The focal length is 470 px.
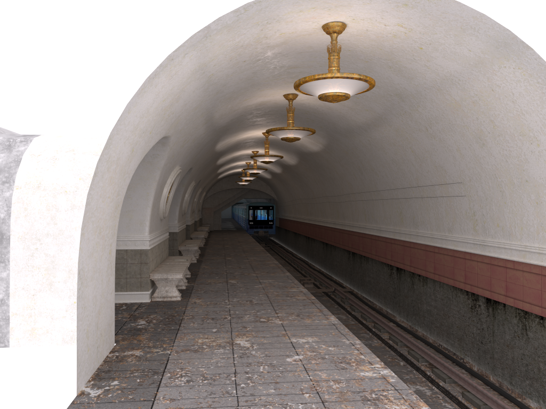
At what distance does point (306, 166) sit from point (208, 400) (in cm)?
1459

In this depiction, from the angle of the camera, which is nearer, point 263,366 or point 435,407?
point 263,366

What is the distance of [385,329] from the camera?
10.4m

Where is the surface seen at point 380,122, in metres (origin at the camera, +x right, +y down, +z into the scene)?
(2.14, -1.64, 9.40)

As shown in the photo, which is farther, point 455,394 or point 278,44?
point 455,394

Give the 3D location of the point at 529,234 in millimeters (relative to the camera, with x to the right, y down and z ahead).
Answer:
(3551, 418, 6553)

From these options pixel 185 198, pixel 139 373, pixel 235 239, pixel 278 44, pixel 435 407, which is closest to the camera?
pixel 139 373

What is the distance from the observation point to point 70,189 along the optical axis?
6.07 m

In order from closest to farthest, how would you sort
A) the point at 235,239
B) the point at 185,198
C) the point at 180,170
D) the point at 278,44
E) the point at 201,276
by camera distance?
the point at 278,44, the point at 180,170, the point at 201,276, the point at 185,198, the point at 235,239

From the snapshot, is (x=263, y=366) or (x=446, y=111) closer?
(x=263, y=366)

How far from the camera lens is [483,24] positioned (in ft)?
16.4

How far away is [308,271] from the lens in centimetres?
1944

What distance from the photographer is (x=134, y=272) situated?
8.68 m

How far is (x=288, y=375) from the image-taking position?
492cm

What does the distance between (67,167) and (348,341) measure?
433 centimetres

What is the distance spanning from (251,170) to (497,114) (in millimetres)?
13112

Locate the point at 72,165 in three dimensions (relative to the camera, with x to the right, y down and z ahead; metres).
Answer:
(-2.65, -0.51, 6.25)

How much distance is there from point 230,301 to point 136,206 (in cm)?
245

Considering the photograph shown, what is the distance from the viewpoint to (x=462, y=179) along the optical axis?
8.02 m

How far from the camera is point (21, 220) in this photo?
592 centimetres

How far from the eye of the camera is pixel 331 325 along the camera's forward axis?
23.0 feet

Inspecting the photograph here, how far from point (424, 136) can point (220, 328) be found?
485 centimetres

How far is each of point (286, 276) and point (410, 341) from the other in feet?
12.2
